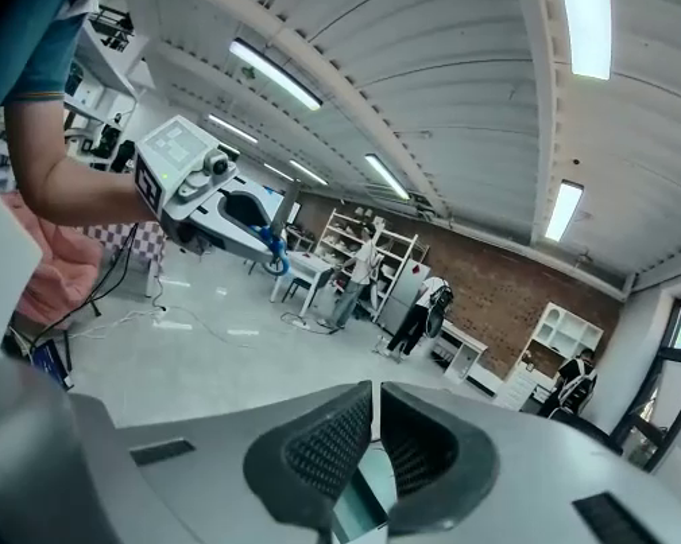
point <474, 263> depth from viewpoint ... 3.7 metres
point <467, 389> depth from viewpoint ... 2.8 metres
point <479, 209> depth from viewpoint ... 3.2 metres
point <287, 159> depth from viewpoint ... 5.6 metres
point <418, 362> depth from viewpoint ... 3.2 metres
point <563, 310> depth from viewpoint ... 2.2 metres
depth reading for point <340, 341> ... 3.0 metres
